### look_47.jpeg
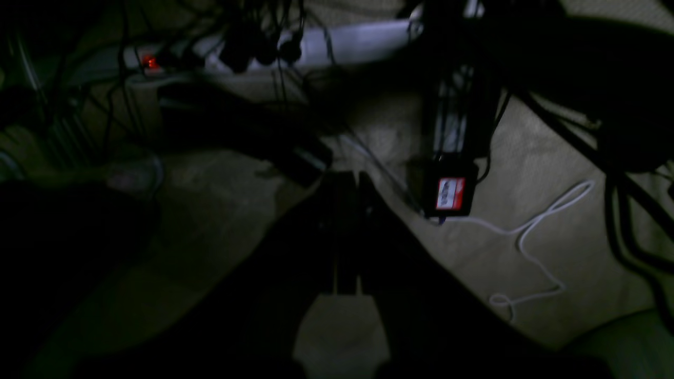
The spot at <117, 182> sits 0.69 m from the camera.
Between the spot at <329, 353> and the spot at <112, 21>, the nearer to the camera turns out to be the spot at <112, 21>.
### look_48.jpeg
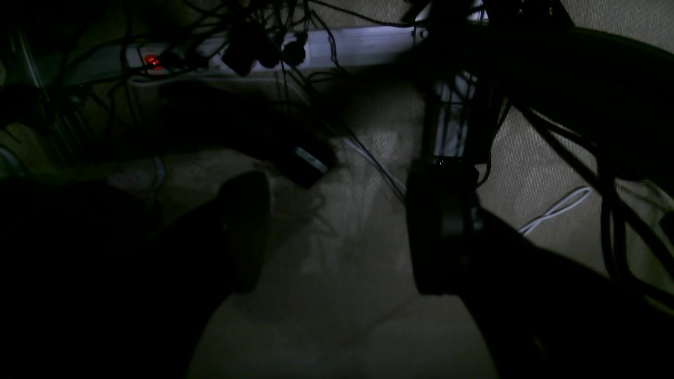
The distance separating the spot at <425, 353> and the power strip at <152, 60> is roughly 1.18 m.
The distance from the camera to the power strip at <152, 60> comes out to 0.50 m.
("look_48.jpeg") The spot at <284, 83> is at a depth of 0.55 m.
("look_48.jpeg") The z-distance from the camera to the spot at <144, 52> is 0.49 m.
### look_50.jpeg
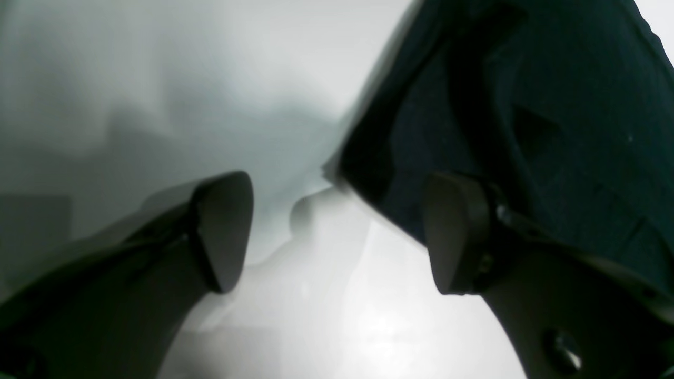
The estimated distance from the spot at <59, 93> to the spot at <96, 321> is 0.12 m.
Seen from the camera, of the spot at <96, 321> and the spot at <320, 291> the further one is the spot at <320, 291>.
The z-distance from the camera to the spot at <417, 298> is 0.16 m.
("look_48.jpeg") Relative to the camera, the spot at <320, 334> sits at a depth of 1.02 m.
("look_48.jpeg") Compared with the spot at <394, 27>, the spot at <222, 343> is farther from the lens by 0.61 m.
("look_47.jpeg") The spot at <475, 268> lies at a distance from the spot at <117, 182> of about 1.00 m.
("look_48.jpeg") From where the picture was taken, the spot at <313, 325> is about 0.99 m away.
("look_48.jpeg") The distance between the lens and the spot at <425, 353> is 1.05 m.
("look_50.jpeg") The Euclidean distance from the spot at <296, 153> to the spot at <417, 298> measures 0.10 m.
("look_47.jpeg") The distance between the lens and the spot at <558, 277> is 0.87 m.
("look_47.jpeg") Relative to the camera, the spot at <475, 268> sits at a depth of 0.87 m.
